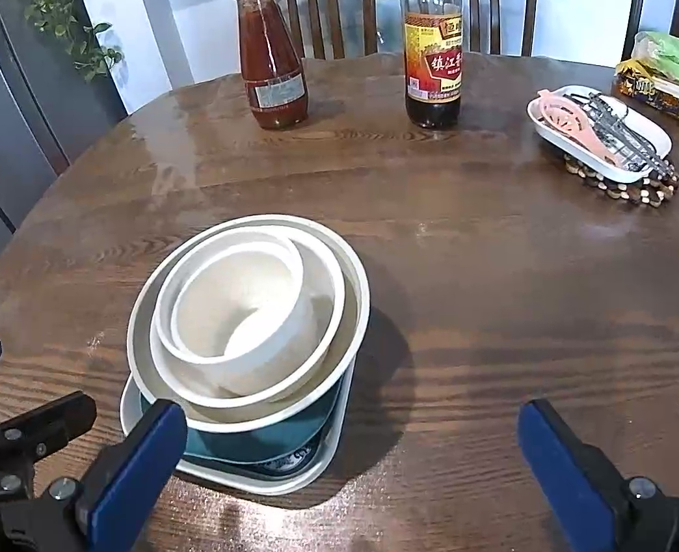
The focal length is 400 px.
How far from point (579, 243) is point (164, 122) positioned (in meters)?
0.57

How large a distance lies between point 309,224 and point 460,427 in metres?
0.15

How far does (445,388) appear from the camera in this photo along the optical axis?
0.24 m

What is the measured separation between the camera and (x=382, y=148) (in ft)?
1.34

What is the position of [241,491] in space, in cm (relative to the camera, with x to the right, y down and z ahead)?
(-6.0, 12.8, 21.1)

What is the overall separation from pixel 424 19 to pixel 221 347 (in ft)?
1.11

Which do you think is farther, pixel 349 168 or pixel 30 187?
pixel 30 187

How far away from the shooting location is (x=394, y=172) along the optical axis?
0.38 meters

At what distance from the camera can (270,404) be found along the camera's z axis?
0.17 metres

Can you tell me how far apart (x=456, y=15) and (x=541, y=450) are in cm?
38.3

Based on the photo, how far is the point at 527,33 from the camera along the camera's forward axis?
970 millimetres

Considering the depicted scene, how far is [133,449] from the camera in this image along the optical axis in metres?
0.08

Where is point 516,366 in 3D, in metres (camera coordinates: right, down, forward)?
(0.115, 0.059, 0.239)

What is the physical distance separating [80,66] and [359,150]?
125.6 cm

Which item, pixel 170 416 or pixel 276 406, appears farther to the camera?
pixel 276 406

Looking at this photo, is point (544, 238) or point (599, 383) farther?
point (544, 238)

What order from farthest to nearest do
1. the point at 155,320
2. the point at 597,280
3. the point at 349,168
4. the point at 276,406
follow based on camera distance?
the point at 349,168 → the point at 597,280 → the point at 155,320 → the point at 276,406

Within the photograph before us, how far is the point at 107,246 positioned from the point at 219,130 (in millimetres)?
215

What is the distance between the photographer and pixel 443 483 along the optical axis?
0.20 metres

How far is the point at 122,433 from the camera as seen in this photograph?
0.790ft

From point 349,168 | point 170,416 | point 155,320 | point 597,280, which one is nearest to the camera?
point 170,416

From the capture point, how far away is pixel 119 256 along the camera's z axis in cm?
36.0

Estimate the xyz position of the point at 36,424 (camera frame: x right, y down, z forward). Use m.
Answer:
(-0.112, 0.053, 0.108)
